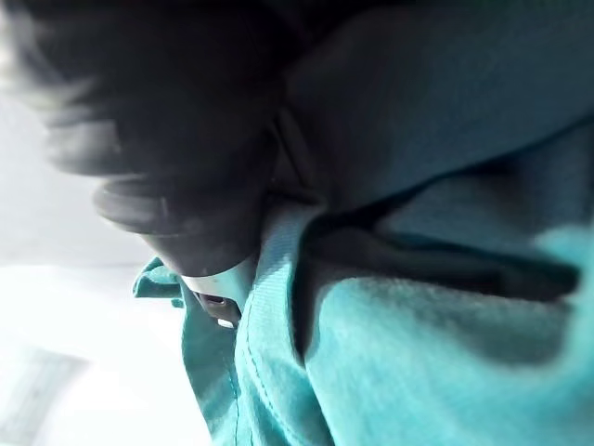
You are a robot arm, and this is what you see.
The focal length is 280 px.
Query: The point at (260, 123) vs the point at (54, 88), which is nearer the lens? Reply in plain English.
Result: Pretty sure it's the point at (54, 88).
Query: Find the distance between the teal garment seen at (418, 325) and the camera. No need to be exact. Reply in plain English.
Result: 2 in.
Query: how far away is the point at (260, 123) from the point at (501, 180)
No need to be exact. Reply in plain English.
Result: I get 2 in.
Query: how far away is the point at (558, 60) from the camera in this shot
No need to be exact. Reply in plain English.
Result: I'd estimate 2 in.
